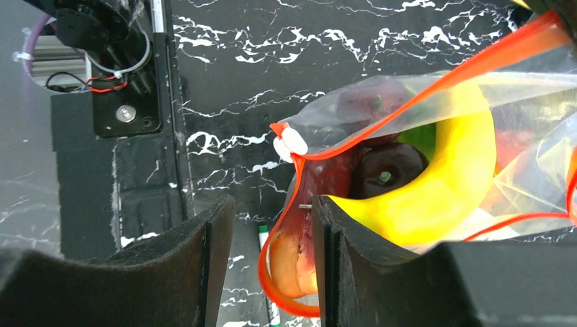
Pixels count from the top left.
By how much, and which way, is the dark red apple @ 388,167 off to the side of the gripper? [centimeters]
Close to 7.3 cm right.
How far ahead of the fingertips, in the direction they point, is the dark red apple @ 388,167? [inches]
1.5 in from the fingertips.
